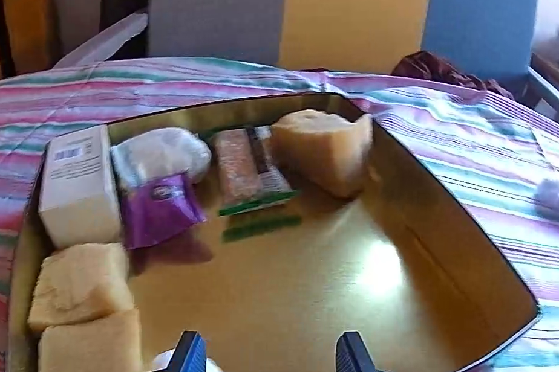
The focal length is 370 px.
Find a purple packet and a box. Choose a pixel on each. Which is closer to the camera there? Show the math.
Purple packet: at (162, 208), depth ≈ 24.8 cm
Box: at (78, 194), depth ≈ 21.9 cm
Compare the depths: 21.9 < 24.8
Closer to the camera: box
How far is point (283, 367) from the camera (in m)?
0.204
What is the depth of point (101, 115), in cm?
40.2
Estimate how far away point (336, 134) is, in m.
0.261
